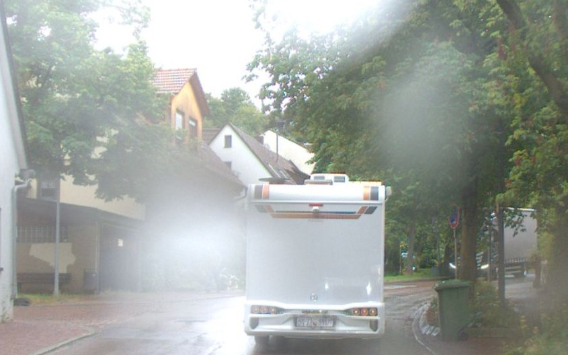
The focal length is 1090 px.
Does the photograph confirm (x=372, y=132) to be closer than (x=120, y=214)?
Yes

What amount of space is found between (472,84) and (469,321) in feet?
13.9

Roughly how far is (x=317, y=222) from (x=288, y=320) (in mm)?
1524

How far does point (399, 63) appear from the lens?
71.2 feet

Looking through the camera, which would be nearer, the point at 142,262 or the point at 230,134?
the point at 142,262

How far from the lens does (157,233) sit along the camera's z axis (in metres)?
43.1

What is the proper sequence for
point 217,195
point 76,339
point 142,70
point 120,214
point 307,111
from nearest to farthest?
point 76,339 → point 307,111 → point 142,70 → point 120,214 → point 217,195

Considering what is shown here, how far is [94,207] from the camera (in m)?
43.4

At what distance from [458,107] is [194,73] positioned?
1225 inches

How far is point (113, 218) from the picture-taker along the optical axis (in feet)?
131

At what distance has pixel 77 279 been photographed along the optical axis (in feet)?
126

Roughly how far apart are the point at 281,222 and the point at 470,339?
504 centimetres

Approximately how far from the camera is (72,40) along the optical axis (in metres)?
33.5

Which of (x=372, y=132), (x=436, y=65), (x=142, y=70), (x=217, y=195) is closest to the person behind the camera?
(x=436, y=65)

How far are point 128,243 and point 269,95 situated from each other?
70.4 ft

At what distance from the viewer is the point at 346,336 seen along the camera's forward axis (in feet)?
54.9

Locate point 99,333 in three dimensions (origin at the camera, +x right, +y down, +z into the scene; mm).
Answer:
(-3596, 2882, 21080)

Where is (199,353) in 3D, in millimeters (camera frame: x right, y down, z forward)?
(-1301, 2596, 16712)

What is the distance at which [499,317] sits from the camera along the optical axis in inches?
815

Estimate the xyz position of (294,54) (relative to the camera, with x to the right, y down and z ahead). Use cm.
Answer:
(20, -228, 2150)

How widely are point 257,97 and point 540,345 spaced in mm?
9519

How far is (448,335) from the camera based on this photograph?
20.0 m
